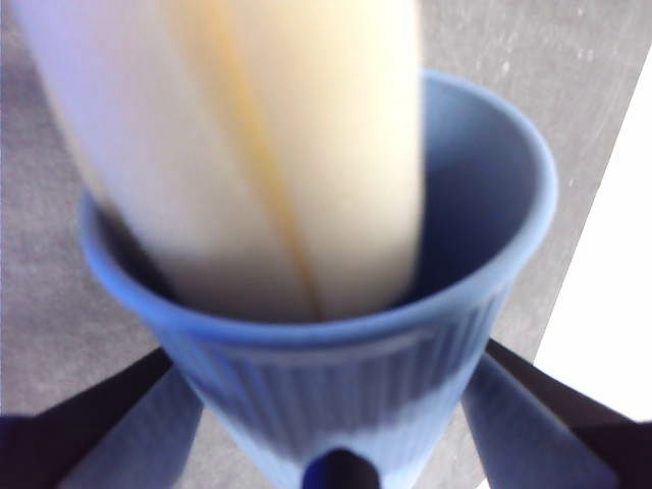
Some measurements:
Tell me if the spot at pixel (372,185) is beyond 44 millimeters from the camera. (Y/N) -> Y.
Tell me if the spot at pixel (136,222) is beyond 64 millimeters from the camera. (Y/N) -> Y.
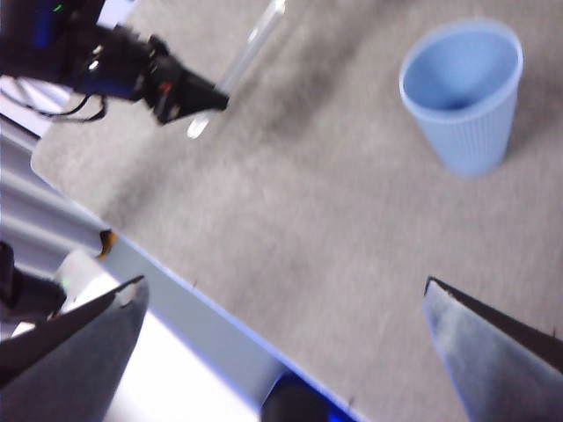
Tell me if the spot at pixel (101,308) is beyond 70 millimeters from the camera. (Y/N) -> Y.
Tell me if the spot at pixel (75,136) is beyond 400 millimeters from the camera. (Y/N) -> Y.
